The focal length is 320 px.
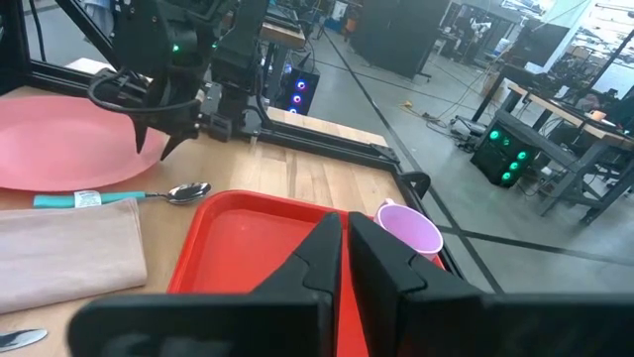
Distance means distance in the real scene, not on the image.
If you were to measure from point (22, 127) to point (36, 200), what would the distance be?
0.597 feet

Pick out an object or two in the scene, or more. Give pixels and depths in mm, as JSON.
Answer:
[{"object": "tray", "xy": [248, 247], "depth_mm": 411}]

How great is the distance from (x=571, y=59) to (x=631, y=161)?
1.288 meters

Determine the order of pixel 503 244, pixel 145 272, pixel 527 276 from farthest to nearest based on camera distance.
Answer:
pixel 503 244 → pixel 527 276 → pixel 145 272

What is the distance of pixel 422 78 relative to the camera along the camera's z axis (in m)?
5.290

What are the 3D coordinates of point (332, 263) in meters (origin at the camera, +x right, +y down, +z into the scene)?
(0.003, 0.019, 0.070)

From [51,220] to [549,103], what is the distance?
12.046ft

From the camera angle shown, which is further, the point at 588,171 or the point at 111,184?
the point at 588,171

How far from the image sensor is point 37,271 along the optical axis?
298mm

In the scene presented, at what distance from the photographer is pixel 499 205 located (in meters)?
2.914

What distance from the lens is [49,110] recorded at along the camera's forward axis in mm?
504

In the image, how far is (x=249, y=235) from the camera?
1.405 feet

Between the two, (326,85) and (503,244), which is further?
(326,85)

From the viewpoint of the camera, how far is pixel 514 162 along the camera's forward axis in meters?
3.202

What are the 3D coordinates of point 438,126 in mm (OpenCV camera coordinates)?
(1659, -699, 4363)

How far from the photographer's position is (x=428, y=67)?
523.6 cm

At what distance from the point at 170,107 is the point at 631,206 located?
553.8 cm

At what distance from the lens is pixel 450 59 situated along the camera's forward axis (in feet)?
16.571
